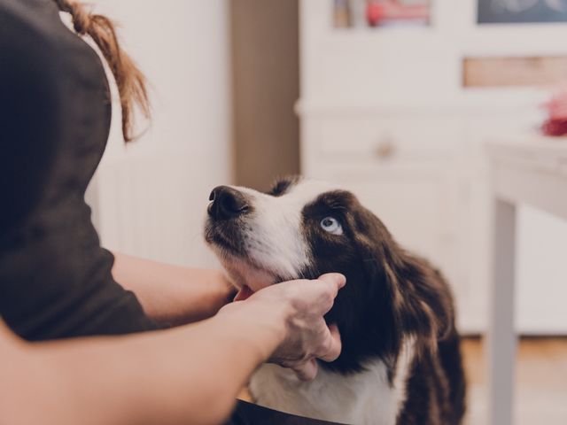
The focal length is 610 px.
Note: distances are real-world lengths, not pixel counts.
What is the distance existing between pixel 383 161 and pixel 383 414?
99cm

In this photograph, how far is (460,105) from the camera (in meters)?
1.75

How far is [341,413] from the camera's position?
1.77 ft

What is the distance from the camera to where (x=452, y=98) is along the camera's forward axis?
1.78 metres

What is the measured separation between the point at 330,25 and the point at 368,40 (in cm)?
13

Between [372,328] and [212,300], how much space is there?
15 centimetres

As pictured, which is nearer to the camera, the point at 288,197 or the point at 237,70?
the point at 288,197

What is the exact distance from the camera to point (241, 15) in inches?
83.8

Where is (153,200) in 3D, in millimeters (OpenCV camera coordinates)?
(-141, -13, 657)

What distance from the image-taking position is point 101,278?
0.40 metres

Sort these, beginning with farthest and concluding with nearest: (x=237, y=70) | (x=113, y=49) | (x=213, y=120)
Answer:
(x=237, y=70)
(x=213, y=120)
(x=113, y=49)

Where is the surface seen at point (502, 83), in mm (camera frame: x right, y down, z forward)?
(675, -397, 1865)

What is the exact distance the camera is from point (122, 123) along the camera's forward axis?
0.53 metres

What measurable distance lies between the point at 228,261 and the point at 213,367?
198 millimetres

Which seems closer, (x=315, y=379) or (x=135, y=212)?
(x=315, y=379)

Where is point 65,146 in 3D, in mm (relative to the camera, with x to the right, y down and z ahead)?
(-140, -42, 389)

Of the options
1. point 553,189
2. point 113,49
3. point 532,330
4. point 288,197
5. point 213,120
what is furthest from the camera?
point 532,330

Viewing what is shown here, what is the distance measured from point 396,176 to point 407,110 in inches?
13.5

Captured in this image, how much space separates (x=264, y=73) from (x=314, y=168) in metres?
0.73

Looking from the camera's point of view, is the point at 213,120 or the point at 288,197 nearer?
the point at 288,197

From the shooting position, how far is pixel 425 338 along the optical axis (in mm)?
572

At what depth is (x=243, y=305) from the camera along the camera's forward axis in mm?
383

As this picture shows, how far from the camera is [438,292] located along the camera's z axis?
24.1 inches
